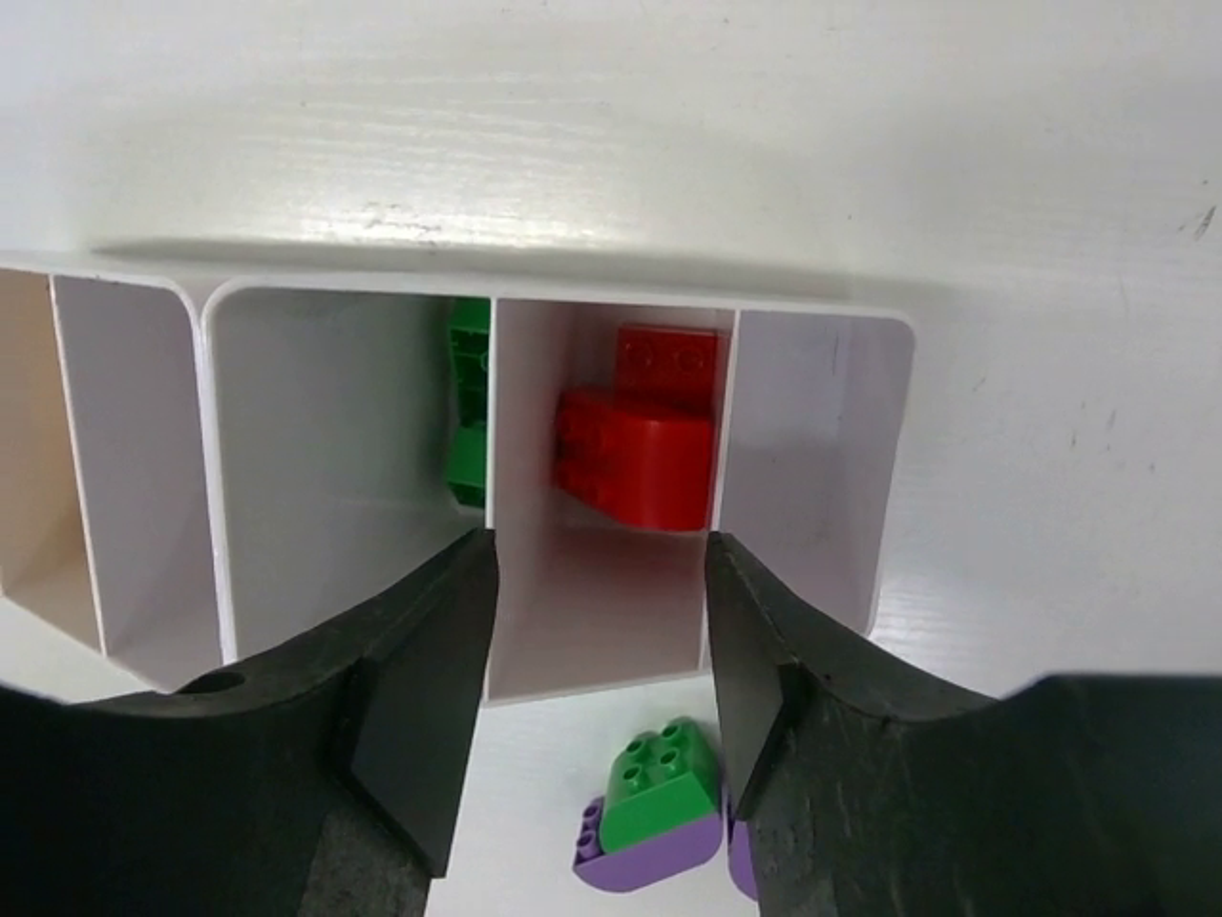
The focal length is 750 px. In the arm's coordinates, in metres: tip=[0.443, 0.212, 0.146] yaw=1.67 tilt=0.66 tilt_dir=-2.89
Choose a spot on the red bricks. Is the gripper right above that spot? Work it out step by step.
Red bricks: at (640, 461)
Going straight down, the gripper lands at: (635, 472)
Offset right in the picture ≈ 0.001 m
Offset up in the picture ≈ 0.003 m
Picture right, in the arm's axes = (cos(yaw), sin(yaw)) = (cos(1.67), sin(1.67)) = (-0.099, 0.995)
Picture up, in the arm's axes = (-sin(yaw), cos(yaw)) = (-0.995, -0.099)
Move = offset right × picture right + offset up × picture up = 0.001 × (-0.099, 0.995) + 0.003 × (-0.995, -0.099) = (-0.003, 0.001) m
Goal = tip + move = (0.443, 0.212) + (-0.003, 0.001) = (0.440, 0.213) m
Length of the move = √((-0.003)² + 0.001²) = 0.003 m
Lined up (within 0.02 m)? 0.003 < 0.02, so yes
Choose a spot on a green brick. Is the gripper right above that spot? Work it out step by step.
Green brick: at (468, 402)
Going straight down, the gripper lands at: (635, 472)
Offset right in the picture ≈ -0.063 m
Offset up in the picture ≈ 0.012 m
Picture right, in the arm's axes = (cos(yaw), sin(yaw)) = (cos(1.67), sin(1.67)) = (-0.099, 0.995)
Picture up, in the arm's axes = (-sin(yaw), cos(yaw)) = (-0.995, -0.099)
Move = offset right × picture right + offset up × picture up = -0.063 × (-0.099, 0.995) + 0.012 × (-0.995, -0.099) = (-0.006, -0.064) m
Goal = tip + move = (0.443, 0.212) + (-0.006, -0.064) = (0.437, 0.148) m
Length of the move = √((-0.006)² + (-0.064)²) = 0.064 m
Lined up (within 0.02 m)? 0.064 ≥ 0.02, so no
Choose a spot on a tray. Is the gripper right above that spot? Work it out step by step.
Tray: at (327, 480)
Going straight down, the gripper lands at: (635, 472)
Offset right in the picture ≈ -0.071 m
Offset up in the picture ≈ 0.005 m
Picture right, in the arm's axes = (cos(yaw), sin(yaw)) = (cos(1.67), sin(1.67)) = (-0.099, 0.995)
Picture up, in the arm's axes = (-sin(yaw), cos(yaw)) = (-0.995, -0.099)
Move = offset right × picture right + offset up × picture up = -0.071 × (-0.099, 0.995) + 0.005 × (-0.995, -0.099) = (0.002, -0.071) m
Goal = tip + move = (0.443, 0.212) + (0.002, -0.071) = (0.445, 0.141) m
Length of the move = √(0.002² + (-0.071)²) = 0.071 m
Lined up (within 0.02 m)? 0.071 ≥ 0.02, so no
